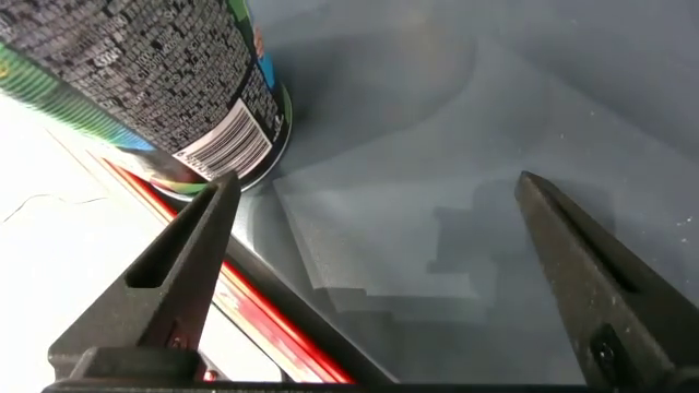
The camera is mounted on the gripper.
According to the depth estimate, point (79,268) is 1039 mm from the camera.
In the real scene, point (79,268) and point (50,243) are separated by 126 mm, point to point.
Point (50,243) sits 1065 mm from the camera.
